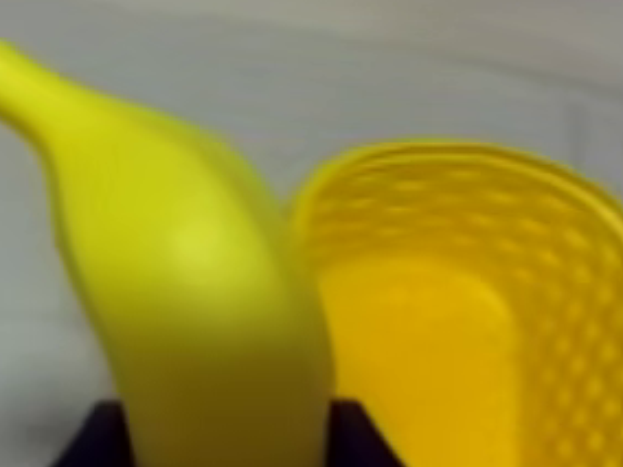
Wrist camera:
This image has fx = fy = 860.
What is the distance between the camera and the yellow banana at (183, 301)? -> 0.115 m
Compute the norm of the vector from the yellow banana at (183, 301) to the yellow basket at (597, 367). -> 0.339 m
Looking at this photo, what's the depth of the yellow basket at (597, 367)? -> 0.407 m
